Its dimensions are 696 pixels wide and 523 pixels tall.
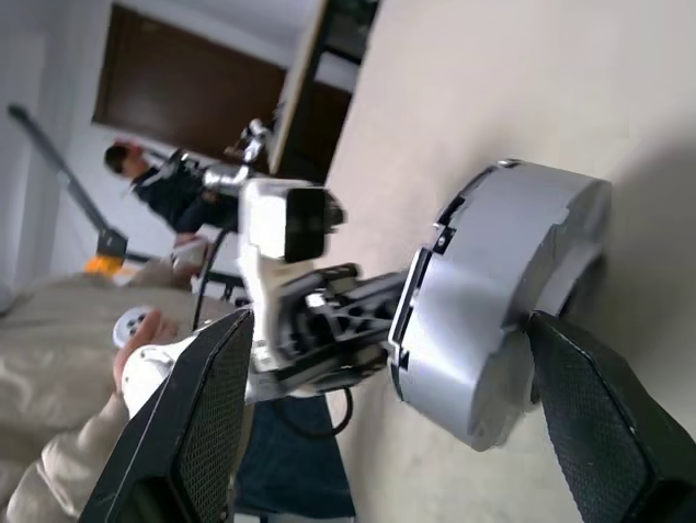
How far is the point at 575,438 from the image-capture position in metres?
0.08

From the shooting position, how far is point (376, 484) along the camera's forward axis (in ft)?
1.00

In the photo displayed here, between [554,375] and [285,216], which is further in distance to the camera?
[285,216]

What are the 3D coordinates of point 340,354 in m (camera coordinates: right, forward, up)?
(-0.004, 0.198, -0.042)

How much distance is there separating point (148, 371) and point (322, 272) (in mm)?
142

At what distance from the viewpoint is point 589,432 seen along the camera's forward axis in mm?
76

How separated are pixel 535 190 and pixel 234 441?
94 millimetres

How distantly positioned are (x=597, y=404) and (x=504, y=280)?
1.32 inches

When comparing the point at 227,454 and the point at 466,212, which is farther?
the point at 466,212

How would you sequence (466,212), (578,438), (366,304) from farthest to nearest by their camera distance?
(366,304)
(466,212)
(578,438)

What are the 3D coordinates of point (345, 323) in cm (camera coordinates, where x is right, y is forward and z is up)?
(-0.1, 19.6, -2.8)

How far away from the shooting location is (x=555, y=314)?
117 millimetres

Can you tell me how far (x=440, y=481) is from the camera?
0.755 feet

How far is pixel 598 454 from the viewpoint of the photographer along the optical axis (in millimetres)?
72

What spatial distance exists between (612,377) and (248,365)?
0.07 metres

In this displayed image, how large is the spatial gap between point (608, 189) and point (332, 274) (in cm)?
12.4

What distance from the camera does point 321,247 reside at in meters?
0.23

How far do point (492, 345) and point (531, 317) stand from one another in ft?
0.04

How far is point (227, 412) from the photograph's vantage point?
0.08m

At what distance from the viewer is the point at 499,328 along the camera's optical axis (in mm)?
99

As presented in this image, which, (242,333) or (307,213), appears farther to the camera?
(307,213)

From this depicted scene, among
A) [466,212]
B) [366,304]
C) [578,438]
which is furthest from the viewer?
[366,304]

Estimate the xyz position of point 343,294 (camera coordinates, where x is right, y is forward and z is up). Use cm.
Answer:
(-0.2, 20.3, -1.5)
